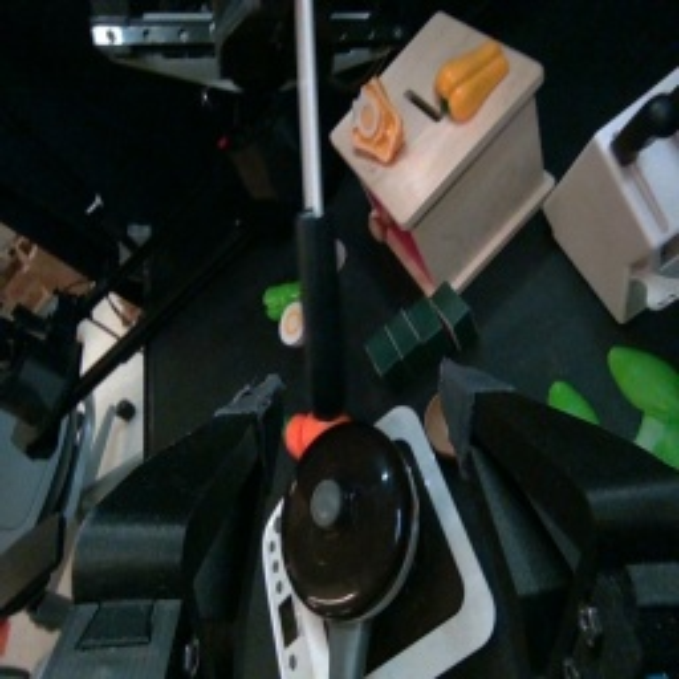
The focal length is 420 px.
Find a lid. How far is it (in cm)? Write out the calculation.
Location: (351, 513)
Endpoints: (282, 521), (415, 521)
Span in pixels = 415 - 282 = 133 px
Real span: about 10.6 cm
Depth = focal length * real span / span in pixels = 420 * 10.6 / 133 = 33.5 cm
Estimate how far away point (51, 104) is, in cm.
60.8
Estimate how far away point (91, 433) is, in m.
1.35
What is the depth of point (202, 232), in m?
0.71
